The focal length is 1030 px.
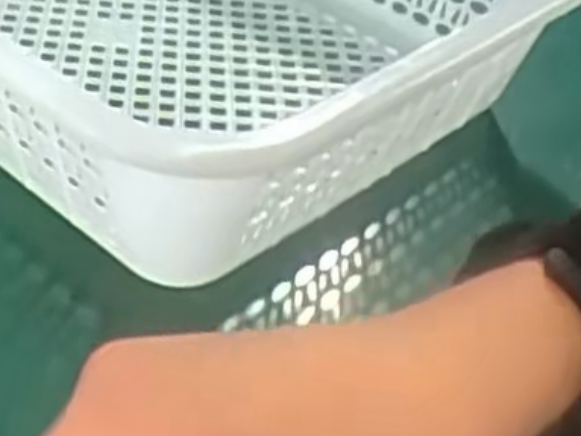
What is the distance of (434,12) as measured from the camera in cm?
49.0

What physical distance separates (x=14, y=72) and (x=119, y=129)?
1.58 inches

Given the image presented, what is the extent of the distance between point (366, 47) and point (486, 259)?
23.5 centimetres

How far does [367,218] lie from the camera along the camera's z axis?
396 mm

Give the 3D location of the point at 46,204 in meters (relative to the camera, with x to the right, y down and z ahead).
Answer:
(-0.087, -0.005, 0.364)

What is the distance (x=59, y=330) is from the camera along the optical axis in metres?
0.331

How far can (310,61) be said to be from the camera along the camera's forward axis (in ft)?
1.565

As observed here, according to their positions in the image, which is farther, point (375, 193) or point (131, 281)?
point (375, 193)

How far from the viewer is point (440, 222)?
400mm

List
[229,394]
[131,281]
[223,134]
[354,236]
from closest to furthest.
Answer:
[229,394], [131,281], [354,236], [223,134]

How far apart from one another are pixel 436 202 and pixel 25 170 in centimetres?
15.9

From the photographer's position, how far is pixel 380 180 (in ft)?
1.325

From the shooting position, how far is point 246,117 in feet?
1.421

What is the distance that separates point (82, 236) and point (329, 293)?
3.42 inches

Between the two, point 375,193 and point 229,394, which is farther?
point 375,193

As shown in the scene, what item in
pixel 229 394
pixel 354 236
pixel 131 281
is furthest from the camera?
pixel 354 236

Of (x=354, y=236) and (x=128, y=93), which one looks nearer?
(x=354, y=236)

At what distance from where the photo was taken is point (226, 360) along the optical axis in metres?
0.213

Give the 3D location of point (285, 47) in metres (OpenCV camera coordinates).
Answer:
(-0.002, -0.080, 0.484)

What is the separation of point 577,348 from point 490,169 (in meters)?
0.192

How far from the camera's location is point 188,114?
16.83 inches

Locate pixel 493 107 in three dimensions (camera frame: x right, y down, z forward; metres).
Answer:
(0.089, -0.049, 0.460)

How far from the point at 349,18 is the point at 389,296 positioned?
19.2 cm
